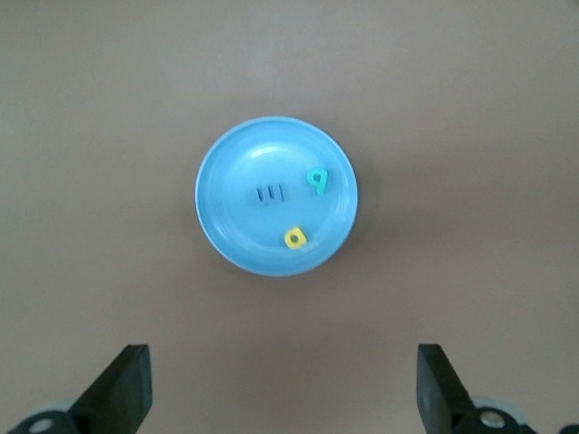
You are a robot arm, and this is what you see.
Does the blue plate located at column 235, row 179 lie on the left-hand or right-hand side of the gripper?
Left.
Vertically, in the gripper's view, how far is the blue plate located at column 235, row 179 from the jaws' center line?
Up 33mm.
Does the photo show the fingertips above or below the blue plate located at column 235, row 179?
Below.
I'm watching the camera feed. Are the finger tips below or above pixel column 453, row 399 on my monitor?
Above.
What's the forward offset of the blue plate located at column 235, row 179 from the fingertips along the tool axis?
Roughly 406mm.
